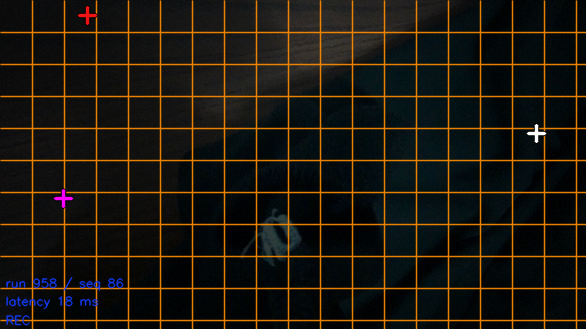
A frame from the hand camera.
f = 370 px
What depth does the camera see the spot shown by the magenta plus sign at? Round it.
~0.17 m
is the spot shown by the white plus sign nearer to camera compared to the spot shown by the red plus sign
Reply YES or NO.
NO
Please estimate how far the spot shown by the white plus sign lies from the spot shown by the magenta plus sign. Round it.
~0.28 m
